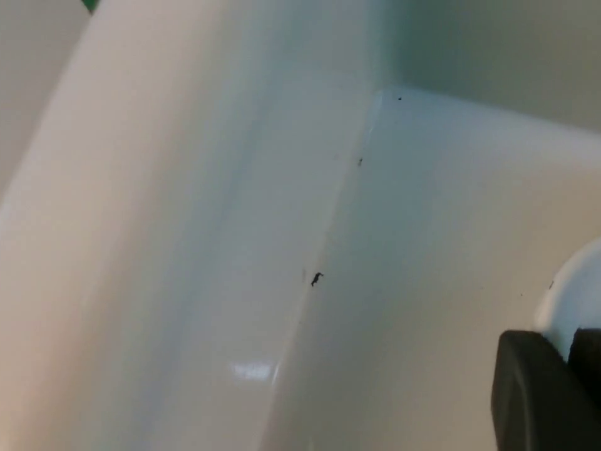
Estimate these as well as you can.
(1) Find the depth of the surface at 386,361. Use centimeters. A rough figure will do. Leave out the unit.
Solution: 20
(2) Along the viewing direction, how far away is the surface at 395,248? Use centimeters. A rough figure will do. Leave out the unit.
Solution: 22
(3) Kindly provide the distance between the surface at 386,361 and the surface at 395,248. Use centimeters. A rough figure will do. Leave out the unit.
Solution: 4
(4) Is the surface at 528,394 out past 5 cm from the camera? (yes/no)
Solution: Yes.
